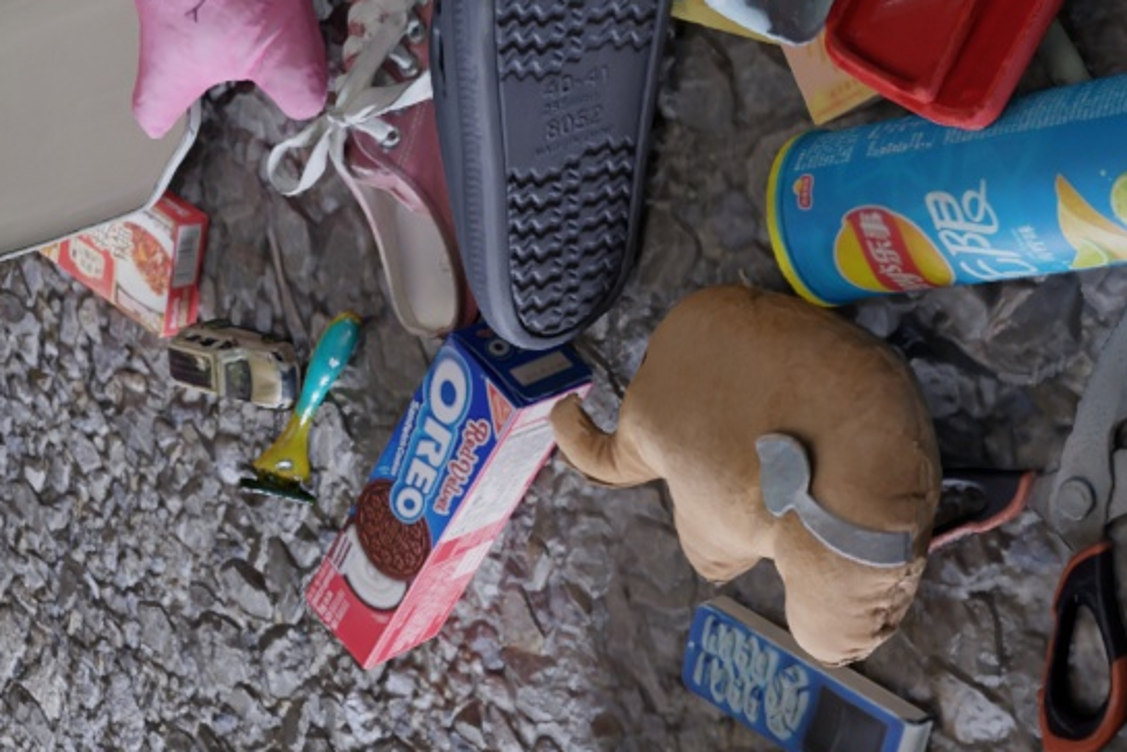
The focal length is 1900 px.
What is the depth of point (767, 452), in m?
0.768
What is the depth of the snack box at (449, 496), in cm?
95.2
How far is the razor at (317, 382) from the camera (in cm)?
102.4
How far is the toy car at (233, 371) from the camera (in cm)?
105.5
